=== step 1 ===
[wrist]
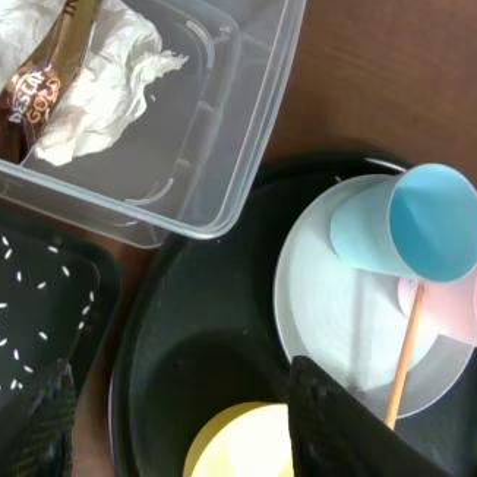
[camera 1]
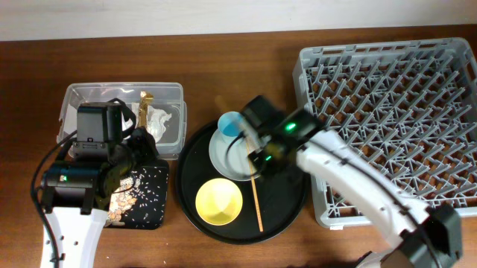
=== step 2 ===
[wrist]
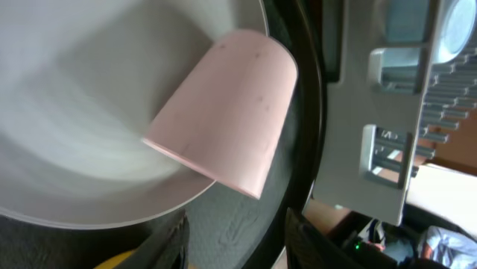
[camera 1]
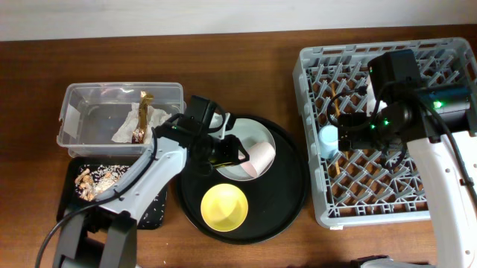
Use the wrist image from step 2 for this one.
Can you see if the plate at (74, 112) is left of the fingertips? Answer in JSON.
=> {"result": true}
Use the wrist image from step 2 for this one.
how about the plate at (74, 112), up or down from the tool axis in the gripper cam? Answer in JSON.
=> {"result": "up"}
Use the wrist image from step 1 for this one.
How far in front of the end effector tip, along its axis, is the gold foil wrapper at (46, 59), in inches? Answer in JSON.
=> {"result_in": 8.8}
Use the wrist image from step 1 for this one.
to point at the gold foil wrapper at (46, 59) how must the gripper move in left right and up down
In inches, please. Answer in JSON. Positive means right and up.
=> {"right_in": -3.3, "up_in": 1.2}
